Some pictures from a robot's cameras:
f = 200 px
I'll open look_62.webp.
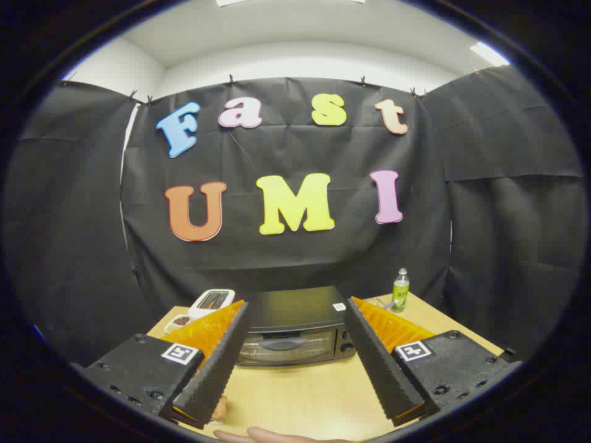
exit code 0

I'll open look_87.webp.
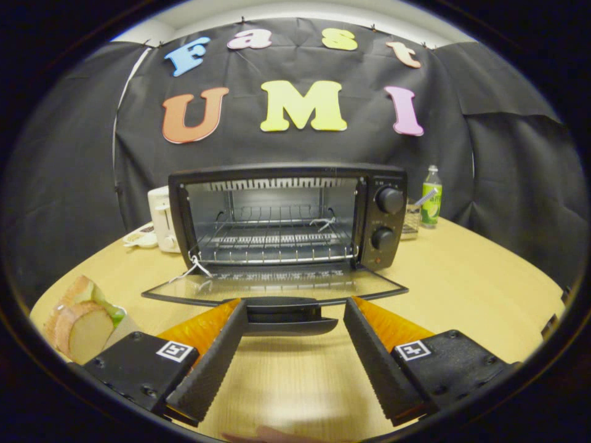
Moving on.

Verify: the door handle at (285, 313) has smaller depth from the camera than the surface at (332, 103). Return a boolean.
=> True
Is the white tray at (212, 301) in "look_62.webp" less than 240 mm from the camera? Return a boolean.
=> False
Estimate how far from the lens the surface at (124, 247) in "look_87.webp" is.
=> The camera is 426 mm from the surface at (124, 247) in "look_87.webp".
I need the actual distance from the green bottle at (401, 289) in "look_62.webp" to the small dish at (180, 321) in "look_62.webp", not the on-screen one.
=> Somewhere around 871 mm.
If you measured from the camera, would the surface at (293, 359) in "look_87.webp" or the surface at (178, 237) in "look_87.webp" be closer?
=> The surface at (293, 359) in "look_87.webp", it seems.
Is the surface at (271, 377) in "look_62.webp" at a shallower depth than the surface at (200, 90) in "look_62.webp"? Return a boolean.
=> True
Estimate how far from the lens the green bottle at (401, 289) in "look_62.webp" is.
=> The depth is 624 mm.
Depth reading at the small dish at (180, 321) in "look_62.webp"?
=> About 616 mm from the camera.
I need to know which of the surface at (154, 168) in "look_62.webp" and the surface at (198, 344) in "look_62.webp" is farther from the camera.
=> The farther one is the surface at (154, 168) in "look_62.webp".
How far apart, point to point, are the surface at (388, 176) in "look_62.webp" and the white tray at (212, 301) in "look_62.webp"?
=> About 1016 mm apart.
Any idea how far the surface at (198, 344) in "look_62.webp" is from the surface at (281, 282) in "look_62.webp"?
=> Around 853 mm, point to point.
